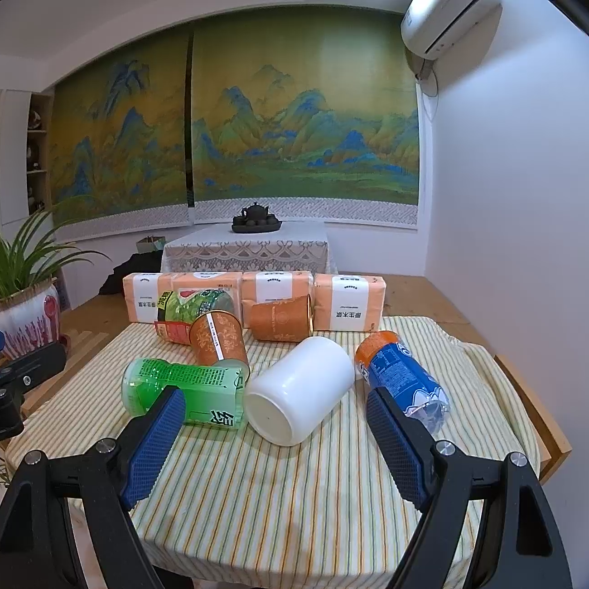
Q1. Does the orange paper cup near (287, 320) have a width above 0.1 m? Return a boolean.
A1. False

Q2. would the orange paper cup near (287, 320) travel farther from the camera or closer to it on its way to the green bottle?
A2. Closer.

